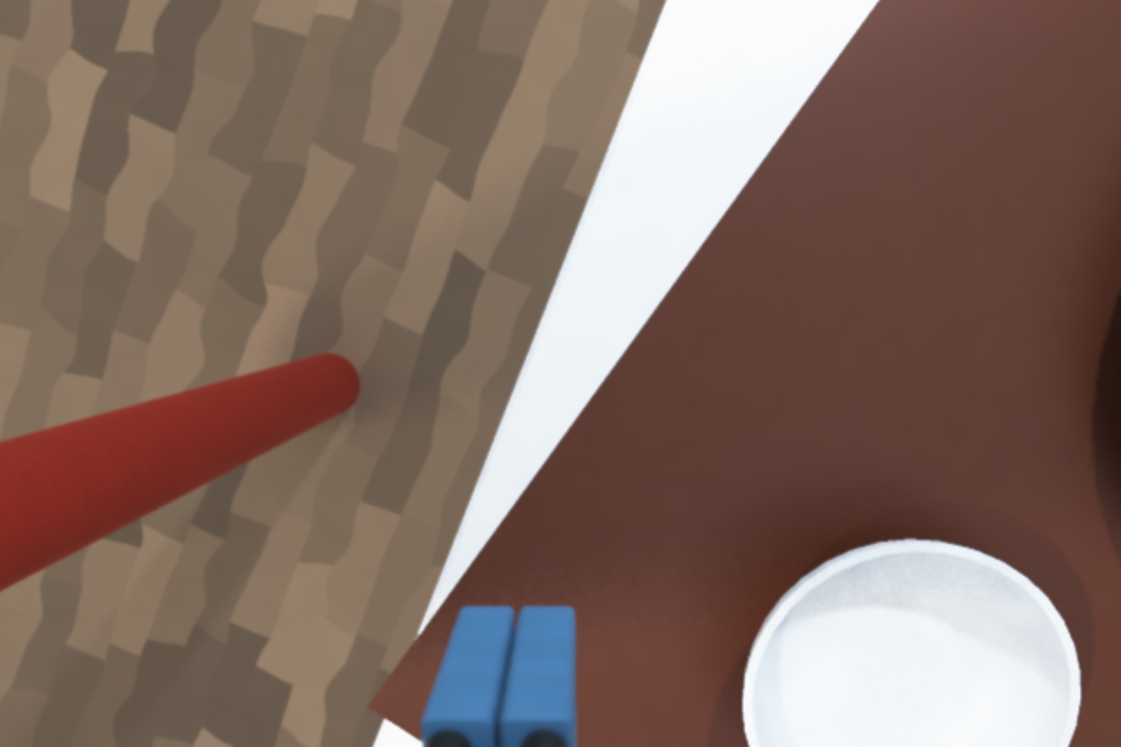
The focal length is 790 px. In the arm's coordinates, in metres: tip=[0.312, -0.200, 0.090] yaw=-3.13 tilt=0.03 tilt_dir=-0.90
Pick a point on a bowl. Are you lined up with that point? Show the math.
Bowl: pixel (910, 691)
Going straight down, the gripper lands at: (567, 441)
Gap right in the image ≈ 0.125 m
Gap up in the image ≈ -0.092 m
Image right, in the arm's axes = (cos(yaw), sin(yaw)) = (cos(-3.13), sin(-3.13)) = (-1.000, -0.012)
Image up, in the arm's axes = (-sin(yaw), cos(yaw)) = (0.012, -1.000)
Move = gap right × image right + gap up × image up = 0.125 × (-1.000, -0.012) + (-0.092) × (0.012, -1.000) = (-0.126, 0.090) m
New position = tip + move = (0.312, -0.200) + (-0.126, 0.090) = (0.186, -0.110) m
Distance to move = √((-0.126)² + 0.090²) = 0.155 m
Lined up (within 0.02 m)? 0.155 ≥ 0.02, so no
